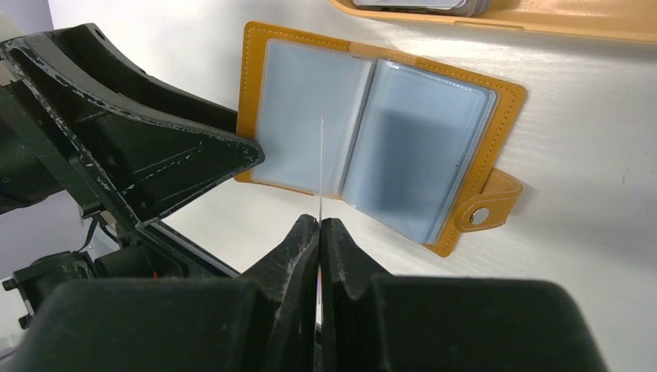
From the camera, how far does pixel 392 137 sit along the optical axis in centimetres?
19.5

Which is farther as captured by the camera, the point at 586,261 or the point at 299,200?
the point at 299,200

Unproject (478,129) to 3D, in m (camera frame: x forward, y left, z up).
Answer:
(0.170, -0.078, 0.028)

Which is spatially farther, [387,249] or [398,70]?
[387,249]

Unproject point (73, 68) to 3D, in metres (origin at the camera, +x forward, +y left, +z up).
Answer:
(0.154, 0.118, 0.054)

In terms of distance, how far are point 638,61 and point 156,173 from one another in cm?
22.9

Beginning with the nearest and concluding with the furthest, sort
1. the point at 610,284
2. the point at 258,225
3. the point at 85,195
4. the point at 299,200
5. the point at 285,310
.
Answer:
the point at 285,310 → the point at 610,284 → the point at 85,195 → the point at 299,200 → the point at 258,225

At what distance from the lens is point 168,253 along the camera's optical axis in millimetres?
439

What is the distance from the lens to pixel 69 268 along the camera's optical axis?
1.308 ft

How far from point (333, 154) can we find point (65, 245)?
0.688 metres

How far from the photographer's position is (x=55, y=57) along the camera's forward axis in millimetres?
148

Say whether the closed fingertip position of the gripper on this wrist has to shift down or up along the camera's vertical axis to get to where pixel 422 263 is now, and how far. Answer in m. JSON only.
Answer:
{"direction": "down", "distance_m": 0.032}

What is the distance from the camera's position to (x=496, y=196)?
0.524ft

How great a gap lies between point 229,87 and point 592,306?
289 mm

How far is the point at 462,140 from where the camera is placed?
0.570 feet

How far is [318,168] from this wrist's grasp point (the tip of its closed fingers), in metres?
0.079

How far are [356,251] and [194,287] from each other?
0.071m

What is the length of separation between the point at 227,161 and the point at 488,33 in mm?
154

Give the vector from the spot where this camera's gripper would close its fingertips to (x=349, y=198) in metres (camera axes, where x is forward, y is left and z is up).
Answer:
(0.075, -0.018, 0.009)

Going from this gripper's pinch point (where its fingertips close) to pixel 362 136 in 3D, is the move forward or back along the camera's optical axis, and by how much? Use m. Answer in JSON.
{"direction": "forward", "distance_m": 0.057}

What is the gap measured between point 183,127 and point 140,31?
0.260 m

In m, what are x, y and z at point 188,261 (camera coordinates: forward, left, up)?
(0.417, 0.172, -0.096)

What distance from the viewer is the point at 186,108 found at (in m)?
0.224

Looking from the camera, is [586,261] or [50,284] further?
[50,284]

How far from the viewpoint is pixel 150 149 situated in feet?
0.584

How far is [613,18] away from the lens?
13.1 cm

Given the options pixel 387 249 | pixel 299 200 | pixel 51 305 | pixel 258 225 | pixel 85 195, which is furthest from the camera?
pixel 258 225
